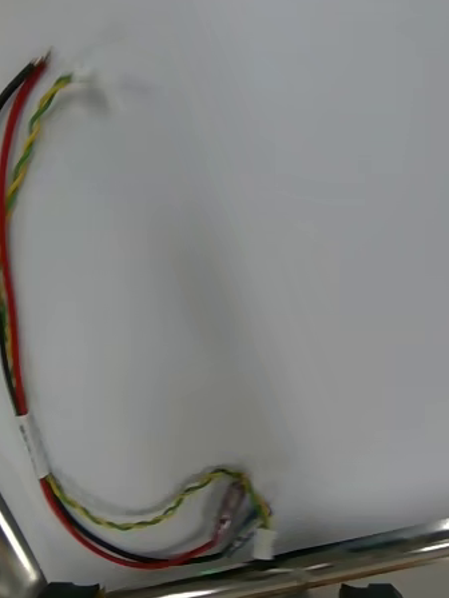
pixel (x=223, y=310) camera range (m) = 0.149
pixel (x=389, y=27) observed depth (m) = 0.127
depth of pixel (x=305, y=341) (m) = 0.150
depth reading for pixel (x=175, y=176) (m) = 0.139
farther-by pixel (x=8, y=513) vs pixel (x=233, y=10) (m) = 0.047
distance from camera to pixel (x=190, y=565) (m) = 0.176
